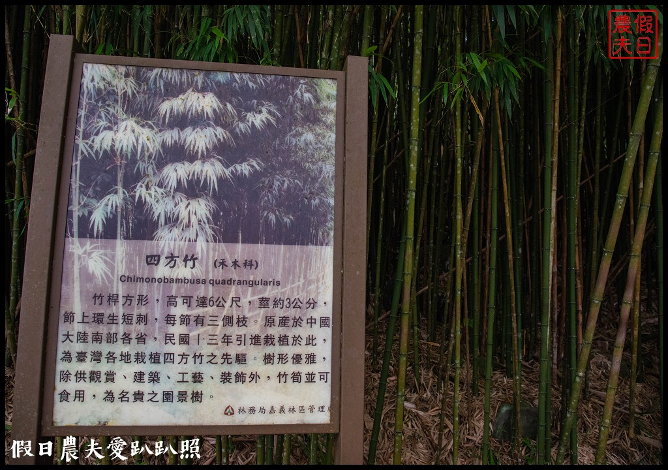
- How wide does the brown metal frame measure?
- Around 0.85 meters
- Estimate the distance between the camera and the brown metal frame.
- Around 1.39 meters
